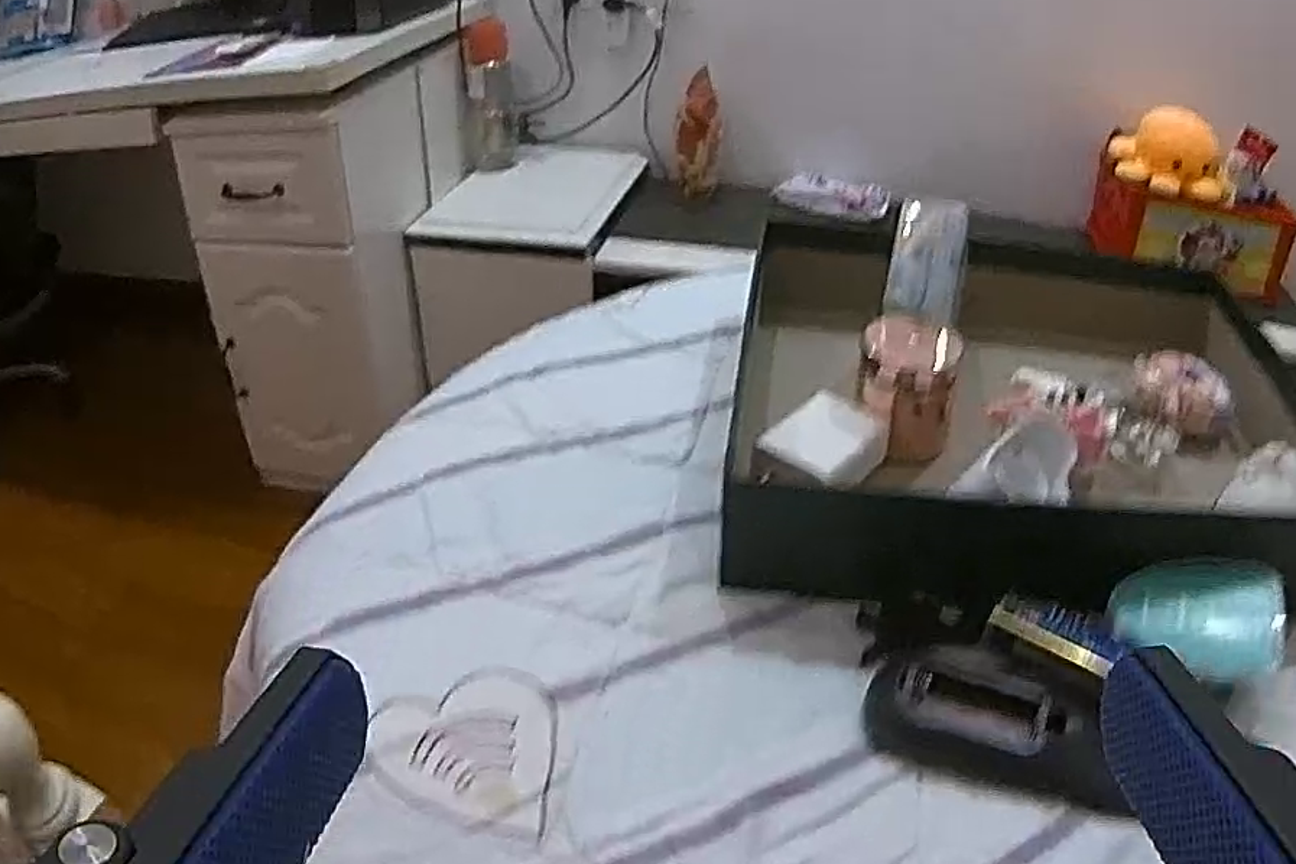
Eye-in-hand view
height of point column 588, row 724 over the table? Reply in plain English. Point column 588, row 724 is 0.0 centimetres above the table.
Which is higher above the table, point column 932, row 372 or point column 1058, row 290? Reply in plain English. The one that's higher is point column 932, row 372.
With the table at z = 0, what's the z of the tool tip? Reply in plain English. The fingertips are 14.2 centimetres off the table.
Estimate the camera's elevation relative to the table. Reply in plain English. The lens's height over the table is 24.4 centimetres.
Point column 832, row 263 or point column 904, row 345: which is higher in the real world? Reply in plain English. Of point column 832, row 263 and point column 904, row 345, point column 904, row 345 is higher.
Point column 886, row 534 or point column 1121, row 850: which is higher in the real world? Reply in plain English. The one that's higher is point column 886, row 534.
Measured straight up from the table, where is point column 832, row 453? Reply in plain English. Relative to the table, the height of point column 832, row 453 is 1.9 centimetres.
